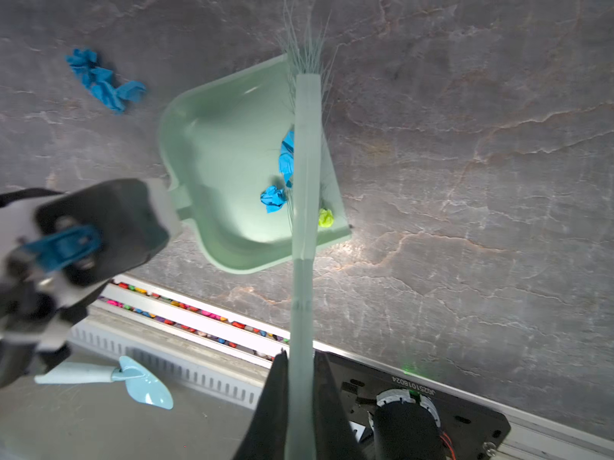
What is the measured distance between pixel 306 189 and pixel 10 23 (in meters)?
0.34

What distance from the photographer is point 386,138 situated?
20.5cm

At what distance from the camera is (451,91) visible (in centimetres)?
18.8

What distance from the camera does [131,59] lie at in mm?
216

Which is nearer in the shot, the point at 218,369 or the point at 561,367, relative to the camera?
the point at 561,367

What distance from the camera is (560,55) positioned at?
17.3 cm

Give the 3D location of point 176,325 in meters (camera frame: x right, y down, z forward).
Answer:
(-0.164, 0.112, 0.320)

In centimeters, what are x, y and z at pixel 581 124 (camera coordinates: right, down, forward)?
(19.0, -6.9, 18.4)

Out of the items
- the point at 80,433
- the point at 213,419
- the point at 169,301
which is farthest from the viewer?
the point at 80,433

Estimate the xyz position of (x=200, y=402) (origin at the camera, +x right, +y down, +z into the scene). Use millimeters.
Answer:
(-143, 215, 347)

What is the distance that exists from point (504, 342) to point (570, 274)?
3.03 inches

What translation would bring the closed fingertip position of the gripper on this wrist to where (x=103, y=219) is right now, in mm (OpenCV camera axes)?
(-74, -51, 0)

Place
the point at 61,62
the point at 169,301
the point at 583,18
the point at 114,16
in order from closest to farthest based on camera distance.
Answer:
the point at 583,18 → the point at 114,16 → the point at 61,62 → the point at 169,301

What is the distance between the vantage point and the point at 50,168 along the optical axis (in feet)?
0.87

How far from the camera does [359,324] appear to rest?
26.6 cm

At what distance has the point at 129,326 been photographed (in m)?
0.32

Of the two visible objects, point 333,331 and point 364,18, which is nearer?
point 364,18

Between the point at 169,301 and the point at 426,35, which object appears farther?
the point at 169,301

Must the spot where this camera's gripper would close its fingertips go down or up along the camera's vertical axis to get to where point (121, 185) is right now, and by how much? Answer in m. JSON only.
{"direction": "up", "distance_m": 0.064}

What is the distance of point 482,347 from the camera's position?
0.830ft

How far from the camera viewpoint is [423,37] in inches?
7.10

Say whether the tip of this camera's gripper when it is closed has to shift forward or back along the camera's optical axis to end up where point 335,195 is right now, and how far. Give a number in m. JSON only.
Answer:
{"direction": "forward", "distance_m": 0.131}

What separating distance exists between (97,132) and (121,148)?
28mm

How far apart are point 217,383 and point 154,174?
0.25 m

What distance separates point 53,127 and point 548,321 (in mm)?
497

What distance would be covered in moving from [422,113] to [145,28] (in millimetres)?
235

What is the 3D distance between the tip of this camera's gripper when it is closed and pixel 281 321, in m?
0.19
